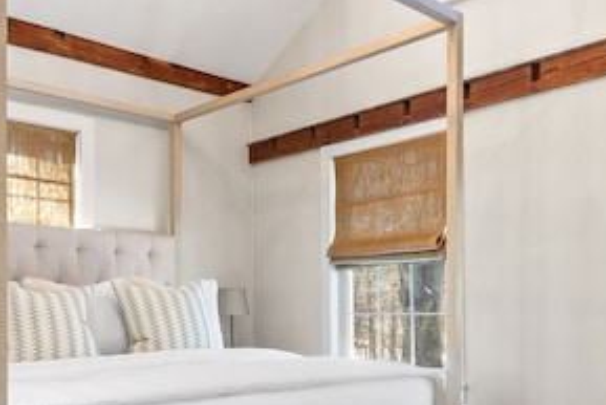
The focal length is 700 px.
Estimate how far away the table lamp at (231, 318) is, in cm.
446.1
